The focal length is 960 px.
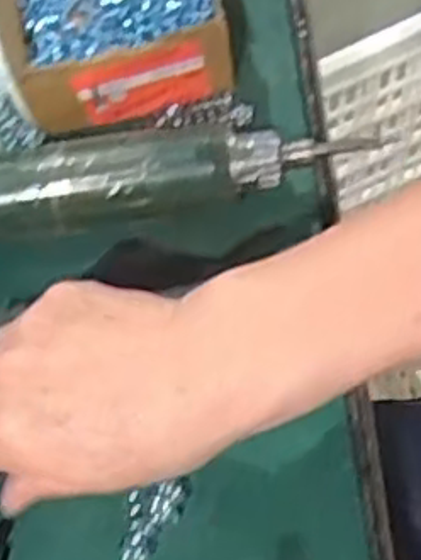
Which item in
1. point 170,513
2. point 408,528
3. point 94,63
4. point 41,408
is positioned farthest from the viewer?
point 408,528

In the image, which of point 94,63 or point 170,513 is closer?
point 170,513

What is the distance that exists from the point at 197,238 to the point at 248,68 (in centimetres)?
9.8

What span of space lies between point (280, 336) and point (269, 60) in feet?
0.66

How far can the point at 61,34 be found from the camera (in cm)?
51.1

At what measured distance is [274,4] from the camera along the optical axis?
20.10 inches

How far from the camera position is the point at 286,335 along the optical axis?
343 millimetres

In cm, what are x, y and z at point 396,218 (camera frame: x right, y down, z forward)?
(6.9, -2.3, 35.7)

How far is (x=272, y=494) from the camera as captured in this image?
1.343 feet

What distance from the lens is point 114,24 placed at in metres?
0.51

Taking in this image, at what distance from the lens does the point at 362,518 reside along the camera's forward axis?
39.8 cm

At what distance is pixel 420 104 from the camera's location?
43.22 inches

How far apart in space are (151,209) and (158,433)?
13.4 cm

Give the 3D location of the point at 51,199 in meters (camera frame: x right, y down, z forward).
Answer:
(-0.071, -0.036, 0.436)

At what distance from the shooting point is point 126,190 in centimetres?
43.8

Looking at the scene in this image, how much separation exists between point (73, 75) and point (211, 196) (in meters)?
0.08

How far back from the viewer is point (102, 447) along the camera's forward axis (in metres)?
0.34

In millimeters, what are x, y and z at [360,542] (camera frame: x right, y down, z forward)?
(63, 110, 394)

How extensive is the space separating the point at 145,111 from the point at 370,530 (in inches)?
9.16

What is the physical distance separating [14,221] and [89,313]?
103 mm

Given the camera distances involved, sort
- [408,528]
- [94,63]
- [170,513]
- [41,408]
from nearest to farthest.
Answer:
[41,408] → [170,513] → [94,63] → [408,528]

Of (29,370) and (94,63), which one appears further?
(94,63)

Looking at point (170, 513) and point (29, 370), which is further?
point (170, 513)
